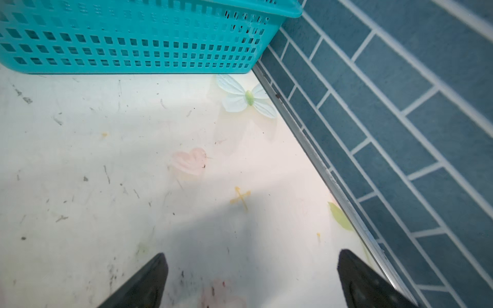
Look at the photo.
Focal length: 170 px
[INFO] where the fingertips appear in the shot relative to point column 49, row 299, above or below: Above.
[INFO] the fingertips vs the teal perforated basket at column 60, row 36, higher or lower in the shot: Lower.
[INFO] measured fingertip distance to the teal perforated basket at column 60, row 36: 0.239 metres.
